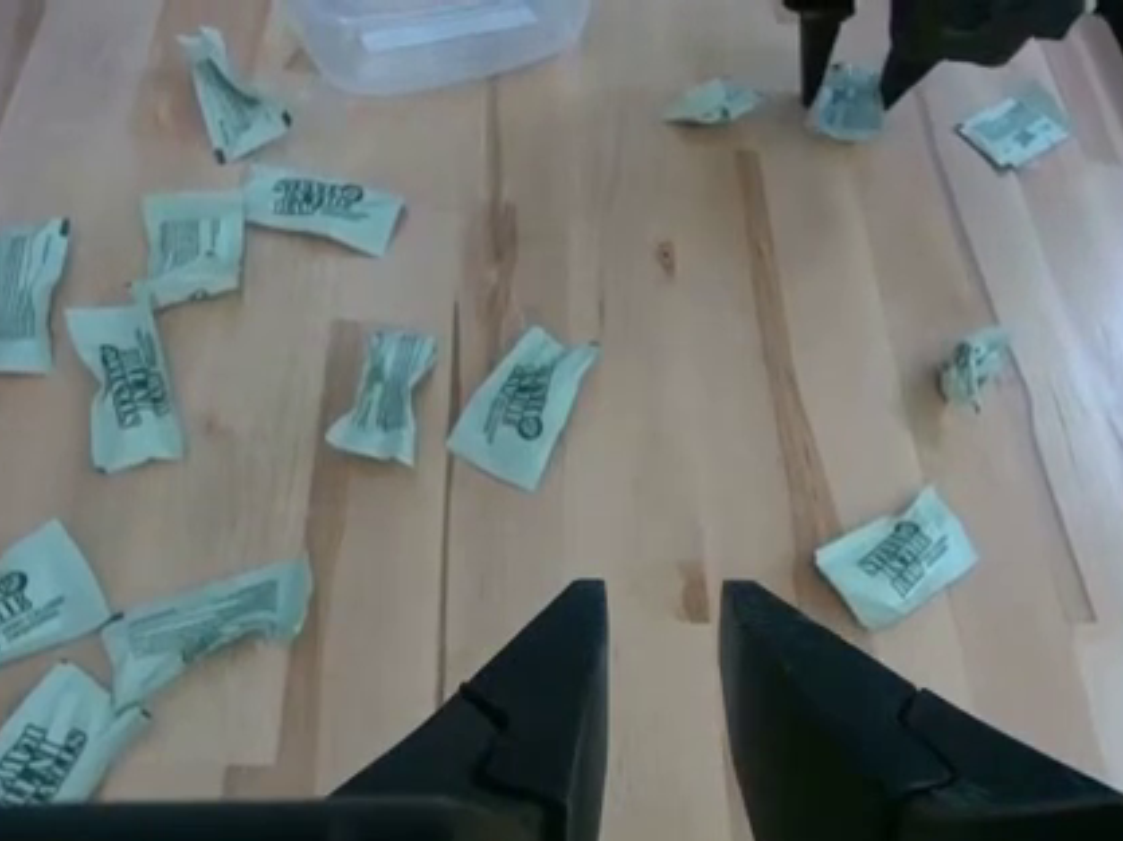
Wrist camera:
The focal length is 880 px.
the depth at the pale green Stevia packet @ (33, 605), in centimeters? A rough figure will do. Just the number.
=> 25
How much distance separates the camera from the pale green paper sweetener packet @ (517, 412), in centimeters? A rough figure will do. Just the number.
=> 30
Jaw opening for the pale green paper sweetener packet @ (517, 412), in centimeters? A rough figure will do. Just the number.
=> 3
